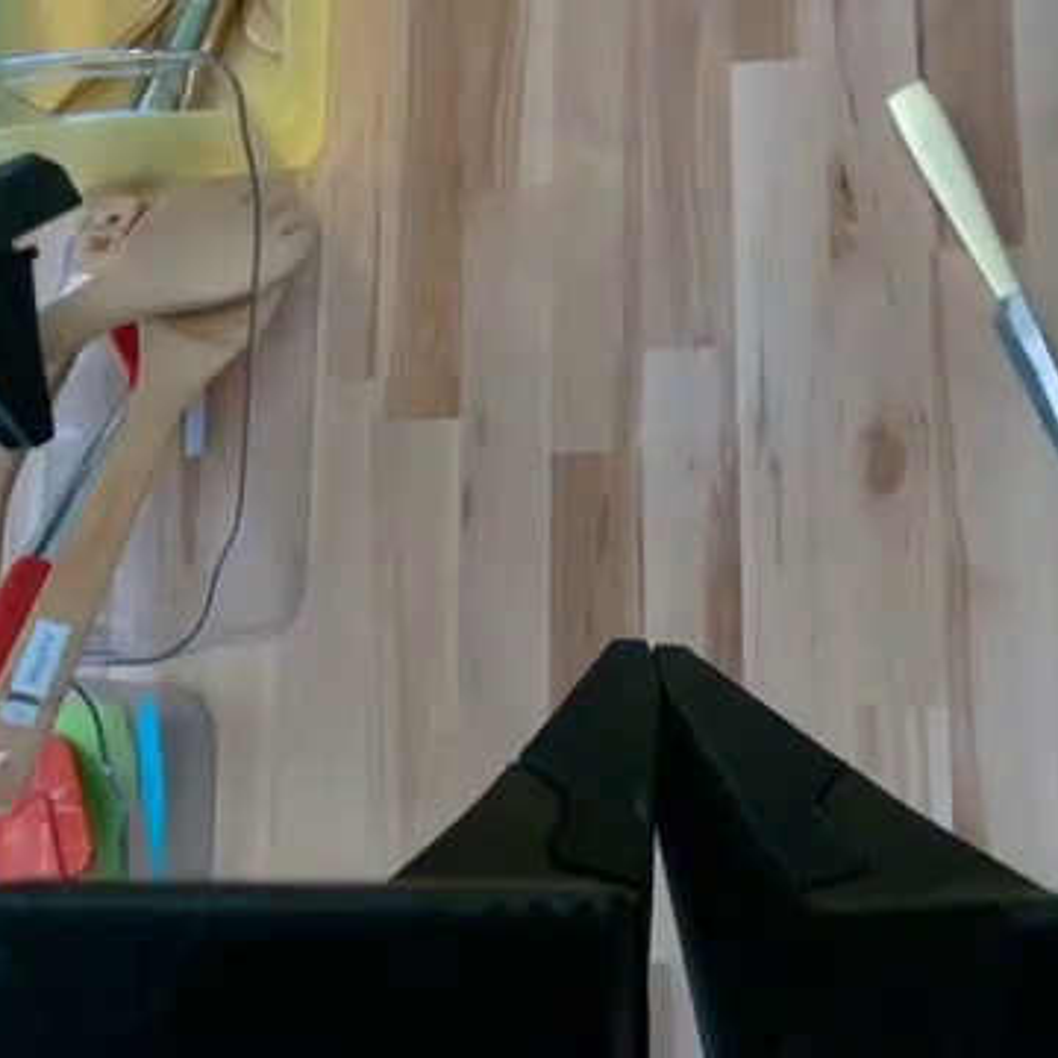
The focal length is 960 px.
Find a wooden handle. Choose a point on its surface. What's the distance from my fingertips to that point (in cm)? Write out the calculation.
Where the fingertips would meet: at (647, 703), depth ~ 11.0 cm
Wooden handle: at (921, 119), depth ~ 44.2 cm
Forward = object depth - fingertip depth = 44.2 - 11.0 = 33.2 cm
Right of the fingertips ~ 15.9 cm
Down from the fingertips ~ -21.4 cm
Total distance = sqrt(forward**2 + right**2 + down**2) = sqrt(33.2**2 + 15.9**2 + (-21.4)**2) = 42.6 cm
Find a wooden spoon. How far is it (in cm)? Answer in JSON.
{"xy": [177, 268], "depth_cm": 44.6}
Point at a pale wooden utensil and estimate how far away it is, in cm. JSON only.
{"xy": [189, 342], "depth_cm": 43.9}
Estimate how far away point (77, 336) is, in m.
0.419
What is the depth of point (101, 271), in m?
0.442
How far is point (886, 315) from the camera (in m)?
0.442
